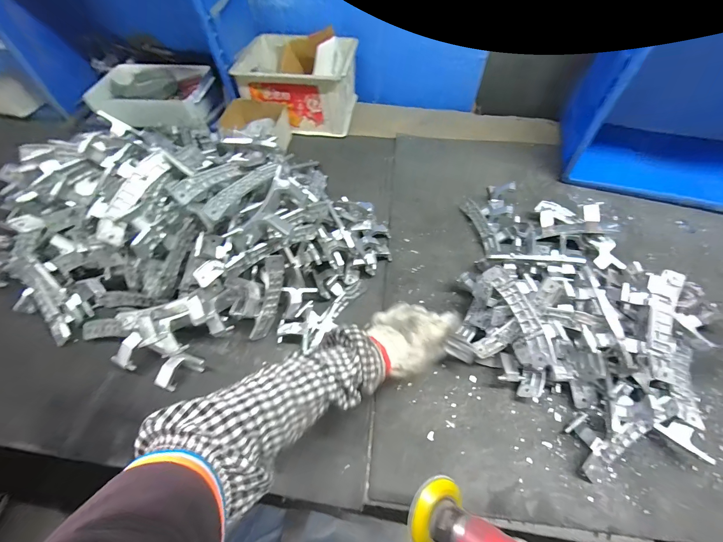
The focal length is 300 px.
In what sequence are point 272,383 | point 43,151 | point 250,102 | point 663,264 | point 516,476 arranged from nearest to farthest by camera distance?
point 272,383 → point 516,476 → point 43,151 → point 663,264 → point 250,102

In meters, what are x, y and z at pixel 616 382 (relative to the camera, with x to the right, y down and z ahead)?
(0.375, 0.164, 0.446)

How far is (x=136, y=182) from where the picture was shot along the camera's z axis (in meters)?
0.449

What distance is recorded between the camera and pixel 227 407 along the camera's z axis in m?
0.287

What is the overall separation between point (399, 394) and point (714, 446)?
44.2cm

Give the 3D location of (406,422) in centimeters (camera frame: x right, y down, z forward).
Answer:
(6.8, 22.6, 45.3)

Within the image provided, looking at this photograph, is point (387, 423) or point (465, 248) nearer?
point (387, 423)

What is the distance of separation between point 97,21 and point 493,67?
1.112 metres

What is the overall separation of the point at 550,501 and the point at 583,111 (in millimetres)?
770

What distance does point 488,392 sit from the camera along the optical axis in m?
0.469

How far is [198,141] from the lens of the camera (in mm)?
657

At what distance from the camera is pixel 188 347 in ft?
1.579

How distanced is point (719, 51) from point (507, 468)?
4.478 feet

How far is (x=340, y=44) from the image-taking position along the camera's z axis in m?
0.731

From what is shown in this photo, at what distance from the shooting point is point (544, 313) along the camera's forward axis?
437 millimetres

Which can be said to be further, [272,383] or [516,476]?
[516,476]

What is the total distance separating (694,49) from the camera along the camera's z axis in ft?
3.101

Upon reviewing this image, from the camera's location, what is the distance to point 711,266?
23.11 inches

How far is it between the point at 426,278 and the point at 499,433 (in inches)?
11.08

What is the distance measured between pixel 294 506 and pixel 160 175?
1.692 ft

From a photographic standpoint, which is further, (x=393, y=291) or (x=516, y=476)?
(x=393, y=291)

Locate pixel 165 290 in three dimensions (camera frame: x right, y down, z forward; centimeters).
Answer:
(-31.5, 3.1, 48.7)

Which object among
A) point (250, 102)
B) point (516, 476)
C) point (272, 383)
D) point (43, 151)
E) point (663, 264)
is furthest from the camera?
point (250, 102)
